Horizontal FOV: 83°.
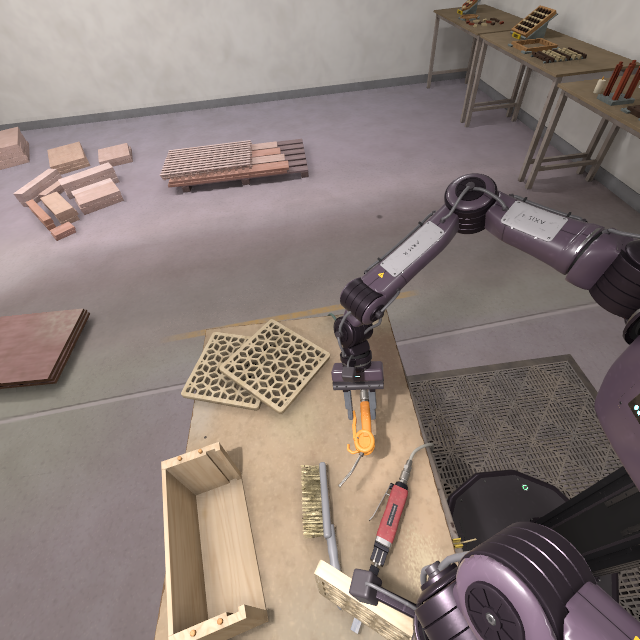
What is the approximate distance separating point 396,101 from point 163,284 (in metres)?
3.85

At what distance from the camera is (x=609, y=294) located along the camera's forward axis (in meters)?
0.56

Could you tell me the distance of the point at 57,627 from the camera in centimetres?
131.1

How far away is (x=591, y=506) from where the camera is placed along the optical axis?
90.2 cm

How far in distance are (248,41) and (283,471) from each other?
524.4 centimetres

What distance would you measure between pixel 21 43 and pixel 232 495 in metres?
5.94

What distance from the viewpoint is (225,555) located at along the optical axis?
77.7cm

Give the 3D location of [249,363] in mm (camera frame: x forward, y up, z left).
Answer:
(1088, -132, 215)

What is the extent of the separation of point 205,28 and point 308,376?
198.70 inches

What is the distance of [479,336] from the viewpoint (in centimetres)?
203.7

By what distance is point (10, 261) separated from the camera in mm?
2855

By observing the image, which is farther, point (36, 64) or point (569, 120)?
point (36, 64)

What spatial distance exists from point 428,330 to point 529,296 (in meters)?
0.70

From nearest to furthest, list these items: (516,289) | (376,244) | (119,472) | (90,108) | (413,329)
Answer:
(119,472), (413,329), (516,289), (376,244), (90,108)

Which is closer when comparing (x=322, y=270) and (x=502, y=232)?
(x=502, y=232)

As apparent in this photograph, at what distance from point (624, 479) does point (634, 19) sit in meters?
3.41

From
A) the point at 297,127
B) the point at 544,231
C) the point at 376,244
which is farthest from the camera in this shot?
the point at 297,127

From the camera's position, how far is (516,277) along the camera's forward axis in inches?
91.59

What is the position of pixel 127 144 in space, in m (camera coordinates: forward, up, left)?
(4.064, 1.996, 2.189)

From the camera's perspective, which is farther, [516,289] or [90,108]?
[90,108]

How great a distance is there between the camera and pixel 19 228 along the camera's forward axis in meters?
3.18

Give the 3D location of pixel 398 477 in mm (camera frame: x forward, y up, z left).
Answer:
(867, -382, -190)

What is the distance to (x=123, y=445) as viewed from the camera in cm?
175.8
